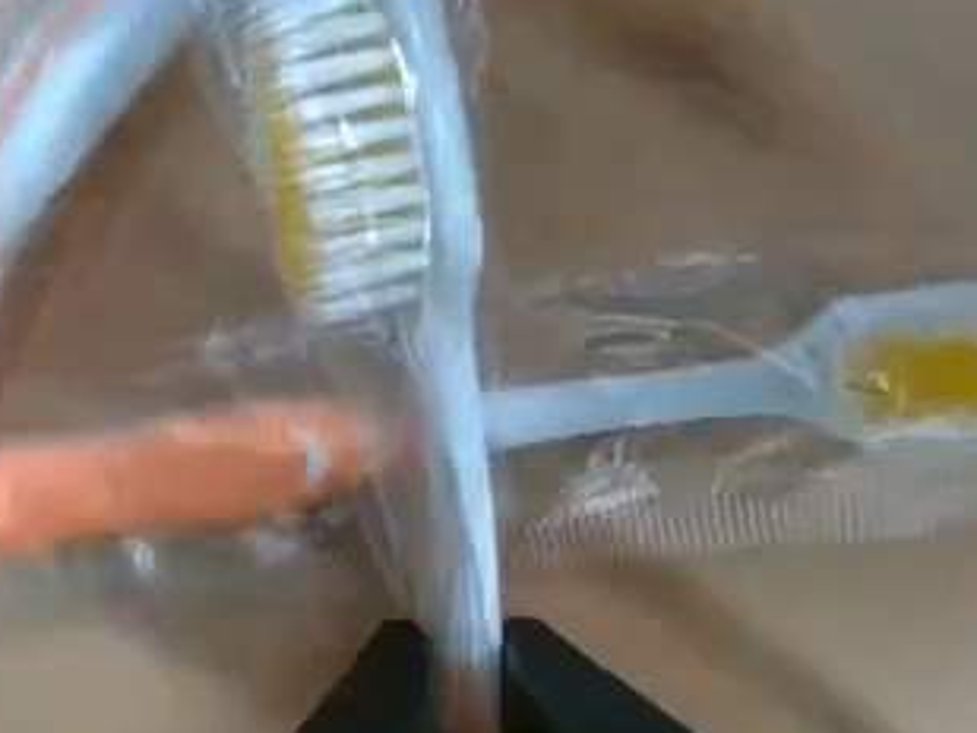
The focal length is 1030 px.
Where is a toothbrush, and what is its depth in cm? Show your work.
Pixel: (950, 364)
Opposite edges: (841, 301), (844, 436)
Apparent size = sqrt((844 - 841)^2 + (436 - 301)^2) = 135 px
True size ≈ 1.4 cm
Distance = focal length * true size / apparent size = 1030 * 1.4 / 135 = 10.7 cm
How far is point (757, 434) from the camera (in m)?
0.10
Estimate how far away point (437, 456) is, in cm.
10.4
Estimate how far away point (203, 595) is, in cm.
11.2
